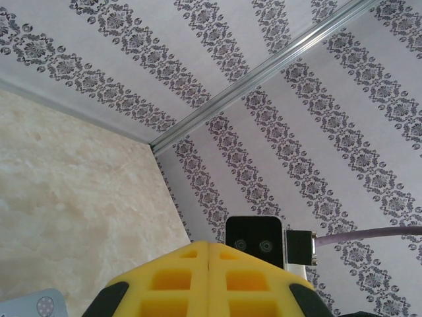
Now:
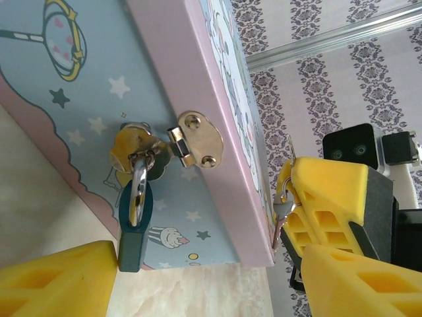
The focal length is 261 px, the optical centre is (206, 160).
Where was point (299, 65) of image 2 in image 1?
[208, 126]
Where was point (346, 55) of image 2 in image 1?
[242, 106]
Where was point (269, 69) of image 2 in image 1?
[186, 136]
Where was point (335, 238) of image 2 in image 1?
out of view
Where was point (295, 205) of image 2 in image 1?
out of view
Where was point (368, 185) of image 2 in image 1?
out of view
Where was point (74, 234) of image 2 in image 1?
out of view
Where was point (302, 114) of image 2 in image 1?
[223, 168]
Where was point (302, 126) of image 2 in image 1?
[226, 179]
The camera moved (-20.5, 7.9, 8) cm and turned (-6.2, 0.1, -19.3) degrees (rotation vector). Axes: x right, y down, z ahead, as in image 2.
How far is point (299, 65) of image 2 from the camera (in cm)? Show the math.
Same point in image 1: (208, 126)
Lens distortion: small
Without the rotation = (208, 126) rotated by (6.2, -0.1, 19.3) degrees = (224, 100)
Disparity in x = 224 - 299 = -75 px
Pixels from centre = 224 - 206 = 18 px
Depth = (focal length * move right - pixels from centre * move ahead) / disparity = (261 * (-20.5) - 18 * 8) / (-75) = (-5350.5 - 144) / (-75) = -5494.5 / (-75) = 73.3 cm
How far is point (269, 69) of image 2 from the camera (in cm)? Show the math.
Same point in image 1: (186, 136)
Lens distortion: small
Without the rotation = (186, 136) rotated by (6.2, -0.1, 19.3) degrees = (199, 102)
Disparity in x = 199 - 269 = -70 px
Pixels from centre = 199 - 206 = -7 px
Depth = (focal length * move right - pixels from centre * move ahead) / disparity = (261 * (-20.5) - (-7) * 8) / (-70) = (-5350.5 - (-56)) / (-70) = -5294.5 / (-70) = 75.6 cm
